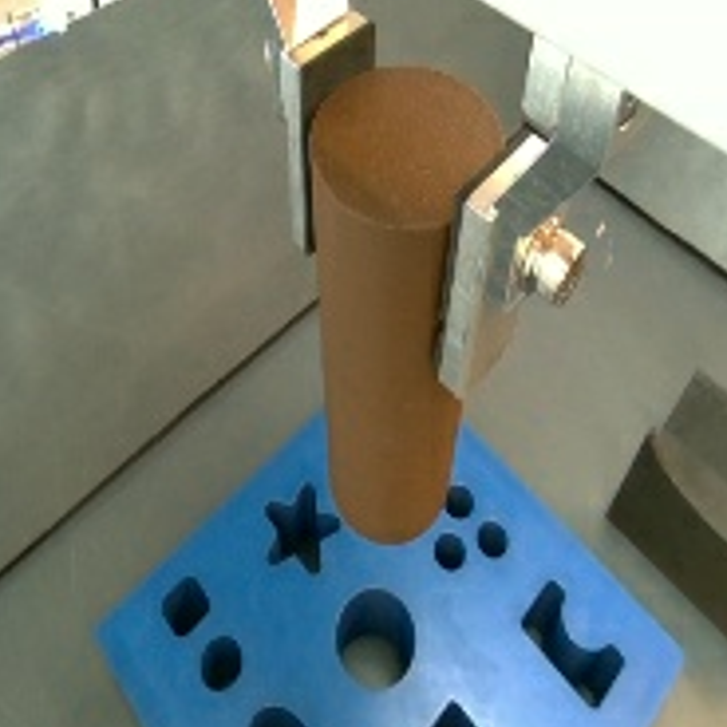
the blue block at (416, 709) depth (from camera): 31 cm.
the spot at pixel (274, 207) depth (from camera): 49 cm.
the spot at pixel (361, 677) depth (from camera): 36 cm.
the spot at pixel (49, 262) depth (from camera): 41 cm.
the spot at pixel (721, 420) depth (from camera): 44 cm.
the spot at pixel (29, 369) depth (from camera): 40 cm.
